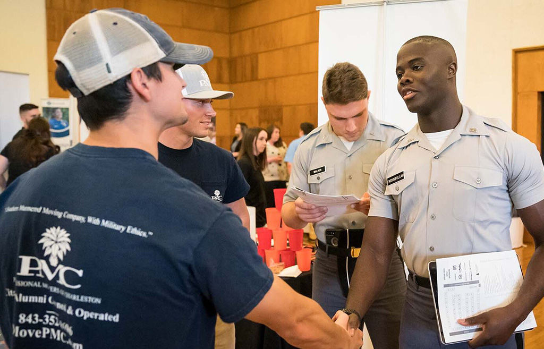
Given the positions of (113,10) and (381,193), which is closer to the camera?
(113,10)

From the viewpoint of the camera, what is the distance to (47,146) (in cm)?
484

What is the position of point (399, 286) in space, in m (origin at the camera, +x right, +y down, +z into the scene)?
(0.59, 0.52, 2.25)

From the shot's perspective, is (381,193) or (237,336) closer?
(381,193)

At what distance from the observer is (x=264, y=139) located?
5.76 meters

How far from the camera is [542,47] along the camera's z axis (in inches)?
240

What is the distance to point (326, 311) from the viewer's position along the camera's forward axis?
234cm

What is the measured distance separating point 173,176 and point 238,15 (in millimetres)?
10433

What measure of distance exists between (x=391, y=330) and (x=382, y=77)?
2255 millimetres

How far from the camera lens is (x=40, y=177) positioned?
1045 mm

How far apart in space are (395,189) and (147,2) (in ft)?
30.5

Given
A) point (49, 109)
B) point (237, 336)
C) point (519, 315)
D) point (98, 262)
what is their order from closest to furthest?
point (98, 262) < point (519, 315) < point (237, 336) < point (49, 109)

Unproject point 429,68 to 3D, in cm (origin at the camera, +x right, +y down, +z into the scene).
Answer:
(54, -37, 167)

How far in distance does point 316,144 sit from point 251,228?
0.71 m

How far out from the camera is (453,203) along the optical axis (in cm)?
163

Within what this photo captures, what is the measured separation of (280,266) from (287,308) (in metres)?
1.87

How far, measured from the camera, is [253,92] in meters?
10.6

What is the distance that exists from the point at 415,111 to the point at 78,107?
113cm

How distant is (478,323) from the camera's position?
1540 mm

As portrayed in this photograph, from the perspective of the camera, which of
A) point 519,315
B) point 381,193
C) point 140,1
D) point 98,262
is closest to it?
point 98,262

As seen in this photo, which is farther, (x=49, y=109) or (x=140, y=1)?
(x=140, y=1)

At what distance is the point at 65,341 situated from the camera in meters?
1.02

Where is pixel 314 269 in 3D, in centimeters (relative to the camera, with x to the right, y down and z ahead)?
(21, 48, 245)
